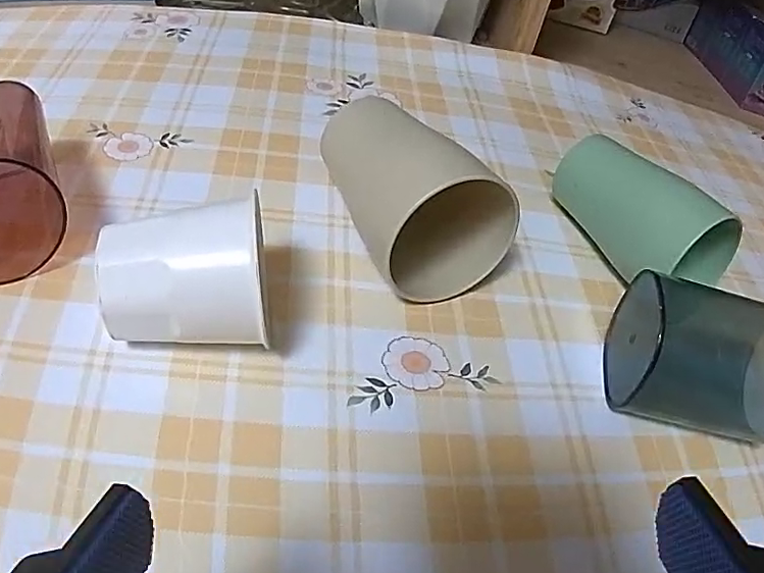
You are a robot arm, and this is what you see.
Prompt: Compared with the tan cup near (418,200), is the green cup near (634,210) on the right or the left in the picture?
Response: right

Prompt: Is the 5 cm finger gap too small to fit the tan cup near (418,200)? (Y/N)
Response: Y.

